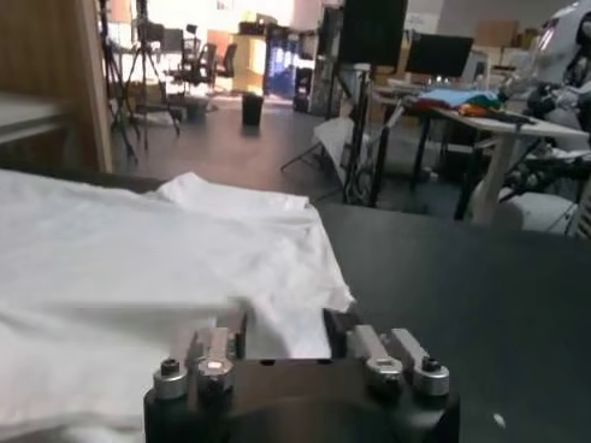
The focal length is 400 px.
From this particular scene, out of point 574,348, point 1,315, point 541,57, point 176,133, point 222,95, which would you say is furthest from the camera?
point 222,95

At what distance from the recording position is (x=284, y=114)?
5.945 meters

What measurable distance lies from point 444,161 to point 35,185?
3685 millimetres

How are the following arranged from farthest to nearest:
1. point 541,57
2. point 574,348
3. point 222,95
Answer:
1. point 222,95
2. point 541,57
3. point 574,348

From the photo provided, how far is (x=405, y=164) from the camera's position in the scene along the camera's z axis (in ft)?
12.565

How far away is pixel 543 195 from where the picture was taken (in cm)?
253.5

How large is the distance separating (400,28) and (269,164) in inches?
75.06

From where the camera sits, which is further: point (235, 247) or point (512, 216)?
point (512, 216)

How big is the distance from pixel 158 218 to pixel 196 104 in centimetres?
537.8

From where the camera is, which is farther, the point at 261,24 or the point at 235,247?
the point at 261,24

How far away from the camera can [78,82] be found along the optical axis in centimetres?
117.6

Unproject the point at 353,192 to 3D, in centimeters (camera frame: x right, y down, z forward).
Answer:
(33.8, -17.5, 239.6)

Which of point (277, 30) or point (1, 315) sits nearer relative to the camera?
point (1, 315)

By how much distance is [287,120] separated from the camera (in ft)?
18.237

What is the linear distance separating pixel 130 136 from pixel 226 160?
115.8 cm

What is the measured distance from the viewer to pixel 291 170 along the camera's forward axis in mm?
3495

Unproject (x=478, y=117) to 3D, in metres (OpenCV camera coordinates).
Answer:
(0.651, -0.372, 1.464)

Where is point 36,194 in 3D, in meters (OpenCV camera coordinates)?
(-0.287, -0.030, 0.417)

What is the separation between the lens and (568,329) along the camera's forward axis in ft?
1.071

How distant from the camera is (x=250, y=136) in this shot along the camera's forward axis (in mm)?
4535

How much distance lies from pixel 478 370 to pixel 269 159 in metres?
3.534

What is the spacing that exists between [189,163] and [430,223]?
10.344ft

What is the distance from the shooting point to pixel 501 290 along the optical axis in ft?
1.209
